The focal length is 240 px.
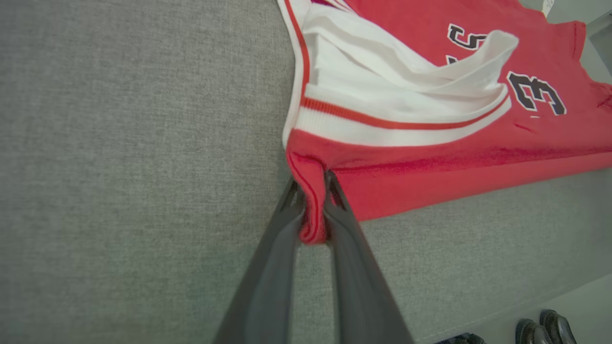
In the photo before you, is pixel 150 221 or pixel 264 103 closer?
pixel 150 221

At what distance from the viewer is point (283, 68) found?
13.2cm

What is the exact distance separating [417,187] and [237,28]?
0.456 feet

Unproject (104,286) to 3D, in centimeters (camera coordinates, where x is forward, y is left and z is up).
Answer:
(9.1, 8.2, -5.0)

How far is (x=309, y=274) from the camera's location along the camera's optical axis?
0.117 metres

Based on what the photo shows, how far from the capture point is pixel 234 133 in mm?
116

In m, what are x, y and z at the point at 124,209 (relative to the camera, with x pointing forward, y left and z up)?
(0.097, 0.077, -0.019)

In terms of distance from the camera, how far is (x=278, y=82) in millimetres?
129

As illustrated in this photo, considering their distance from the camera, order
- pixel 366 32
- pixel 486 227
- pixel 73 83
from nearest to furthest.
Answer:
pixel 73 83
pixel 366 32
pixel 486 227

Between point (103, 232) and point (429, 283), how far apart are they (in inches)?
6.78

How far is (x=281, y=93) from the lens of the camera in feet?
0.419

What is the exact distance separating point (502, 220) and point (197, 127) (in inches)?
8.31

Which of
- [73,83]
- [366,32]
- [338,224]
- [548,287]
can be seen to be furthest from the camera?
[548,287]

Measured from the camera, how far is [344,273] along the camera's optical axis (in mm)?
63

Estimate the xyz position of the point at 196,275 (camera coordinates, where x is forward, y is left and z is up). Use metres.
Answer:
(0.102, 0.049, -0.050)

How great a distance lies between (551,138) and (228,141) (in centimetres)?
25.4

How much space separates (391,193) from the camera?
0.134 meters

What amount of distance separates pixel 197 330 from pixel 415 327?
120 millimetres

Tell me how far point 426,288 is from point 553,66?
29.3 centimetres

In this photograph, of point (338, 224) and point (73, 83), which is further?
point (73, 83)

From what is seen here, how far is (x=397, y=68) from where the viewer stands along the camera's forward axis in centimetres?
13.9

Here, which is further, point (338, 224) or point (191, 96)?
point (191, 96)

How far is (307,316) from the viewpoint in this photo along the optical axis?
115mm
